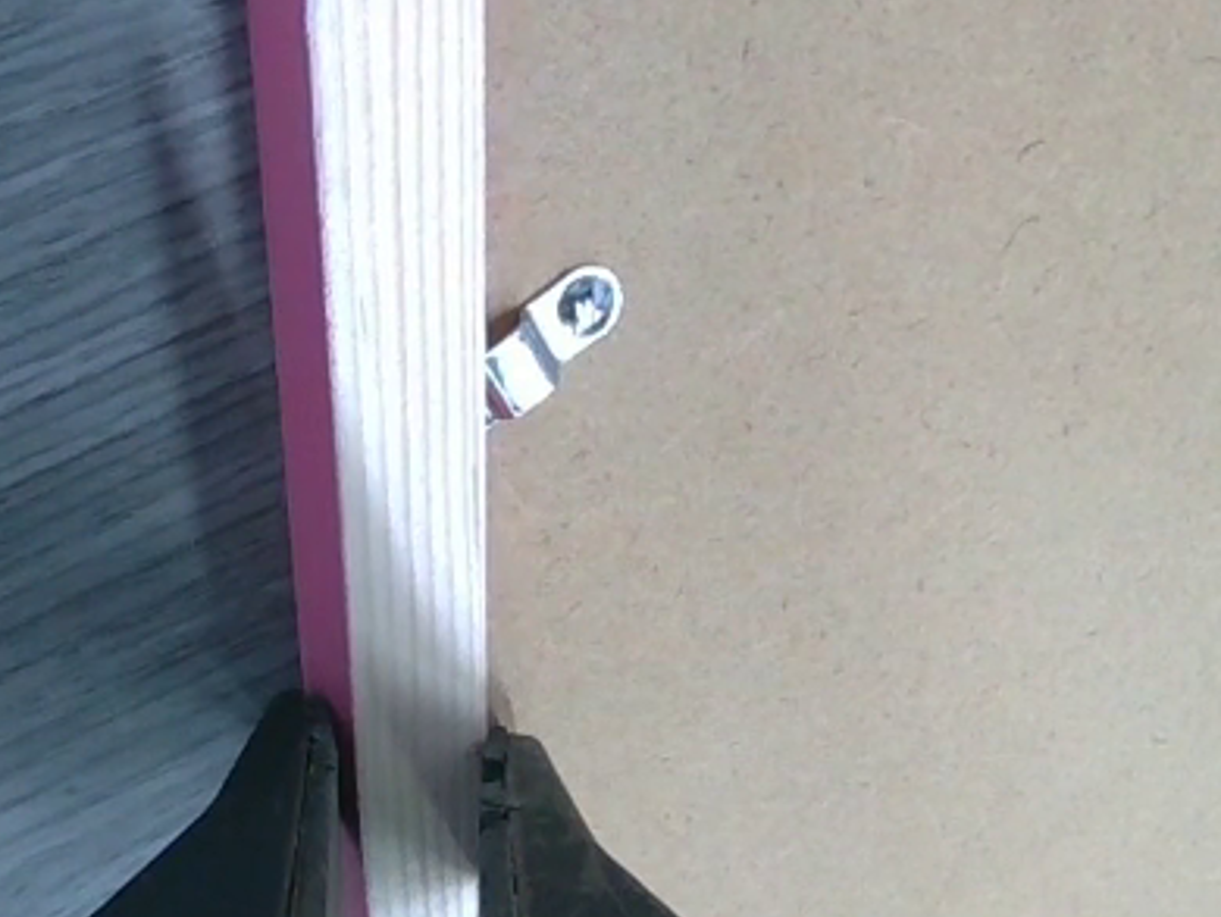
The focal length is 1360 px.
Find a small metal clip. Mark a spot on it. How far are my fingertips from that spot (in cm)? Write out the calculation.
Where the fingertips would meet: pixel (428, 757), depth: about 14.9 cm
Small metal clip: pixel (571, 314), depth: about 14.1 cm
Ahead = object depth - fingertip depth = 14.1 - 14.9 = -0.8 cm
Right of the fingertips: about 1.5 cm
Down from the fingertips: about -4.7 cm
Distance = sqrt(ahead^2 + right^2 + down^2) = sqrt((-0.8)^2 + 1.5^2 + (-4.7)^2) = 5.0 cm
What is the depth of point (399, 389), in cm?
13.0
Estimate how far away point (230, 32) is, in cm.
11.7
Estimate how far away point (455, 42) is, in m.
0.119
